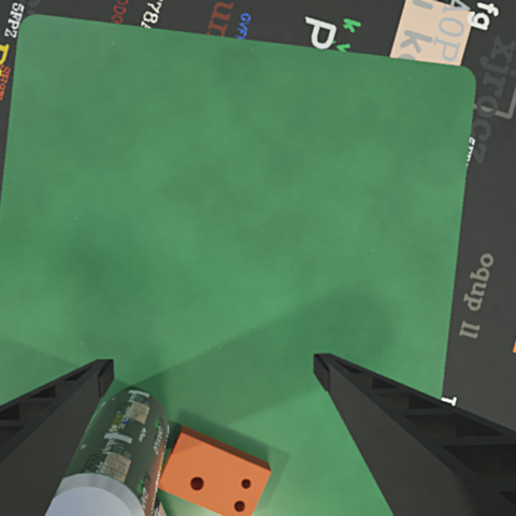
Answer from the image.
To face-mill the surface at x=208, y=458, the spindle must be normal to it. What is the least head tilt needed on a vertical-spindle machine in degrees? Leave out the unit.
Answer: 0
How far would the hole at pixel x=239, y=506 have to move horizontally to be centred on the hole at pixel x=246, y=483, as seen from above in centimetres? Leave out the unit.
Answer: 1.7
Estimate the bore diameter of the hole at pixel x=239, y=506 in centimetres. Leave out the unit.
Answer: 0.8
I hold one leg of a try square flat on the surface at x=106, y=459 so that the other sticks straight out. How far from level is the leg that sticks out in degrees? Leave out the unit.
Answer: 0
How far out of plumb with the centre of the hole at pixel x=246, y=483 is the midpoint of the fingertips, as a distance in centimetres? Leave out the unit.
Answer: 12.8
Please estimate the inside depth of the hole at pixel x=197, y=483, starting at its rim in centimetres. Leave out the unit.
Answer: 1.1
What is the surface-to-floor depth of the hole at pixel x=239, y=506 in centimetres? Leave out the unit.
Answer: 0.8
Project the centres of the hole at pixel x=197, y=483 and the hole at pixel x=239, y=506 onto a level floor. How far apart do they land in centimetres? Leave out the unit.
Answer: 3.5
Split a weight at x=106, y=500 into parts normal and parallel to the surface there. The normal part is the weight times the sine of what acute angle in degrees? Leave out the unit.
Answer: 90
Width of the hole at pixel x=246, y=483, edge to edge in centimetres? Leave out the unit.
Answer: 0.7
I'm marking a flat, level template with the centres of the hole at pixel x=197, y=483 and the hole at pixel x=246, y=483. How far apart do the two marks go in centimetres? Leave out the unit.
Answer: 3.5
